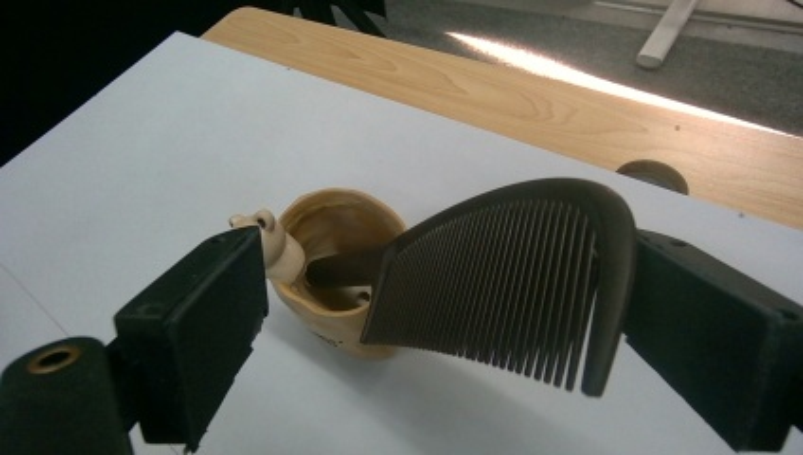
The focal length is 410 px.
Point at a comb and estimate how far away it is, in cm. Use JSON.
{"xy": [500, 283], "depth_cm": 10.3}
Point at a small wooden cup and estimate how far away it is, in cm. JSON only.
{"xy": [338, 222], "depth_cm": 24.2}
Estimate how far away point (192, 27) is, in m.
1.175
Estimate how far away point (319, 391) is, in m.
0.243
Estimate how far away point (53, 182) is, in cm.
39.1
